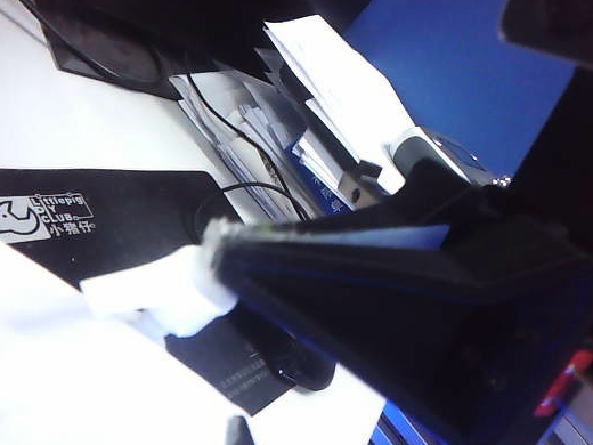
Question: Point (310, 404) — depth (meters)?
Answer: 0.383

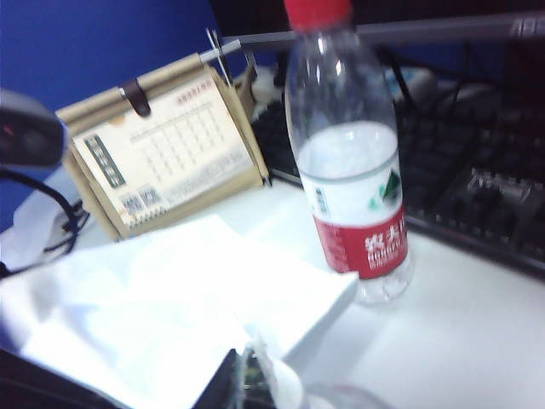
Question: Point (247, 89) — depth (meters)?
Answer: 0.620

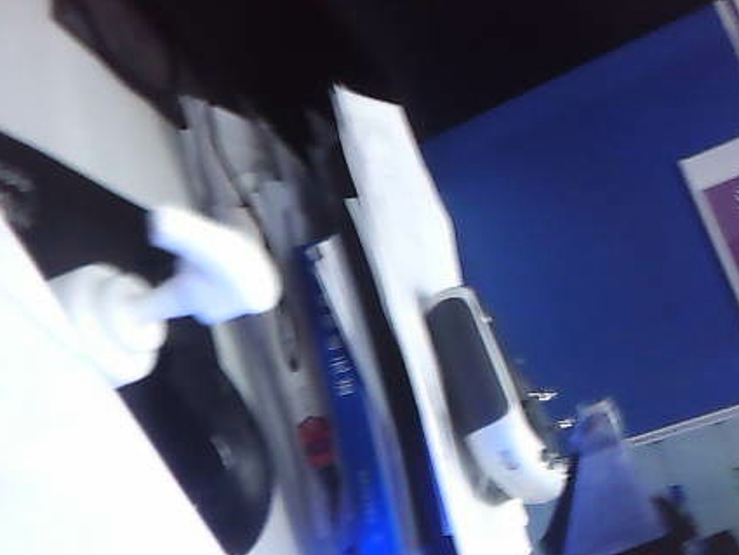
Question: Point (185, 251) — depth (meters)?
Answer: 0.160

